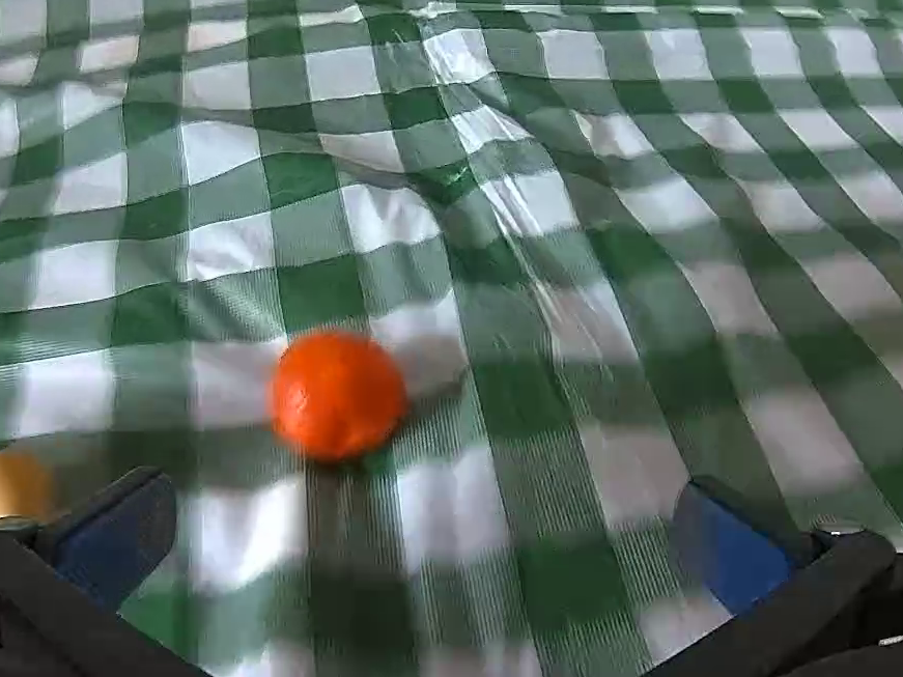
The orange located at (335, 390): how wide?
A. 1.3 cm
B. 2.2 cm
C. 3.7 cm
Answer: C
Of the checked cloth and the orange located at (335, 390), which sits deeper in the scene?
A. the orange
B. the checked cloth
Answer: B
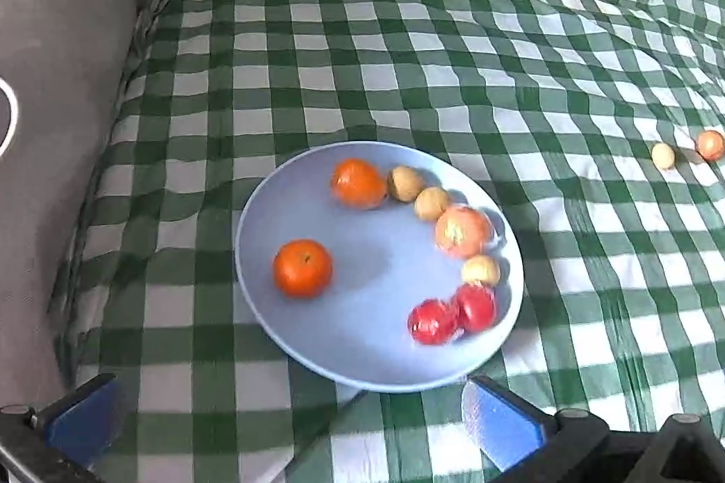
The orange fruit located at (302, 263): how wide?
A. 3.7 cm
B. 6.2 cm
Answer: A
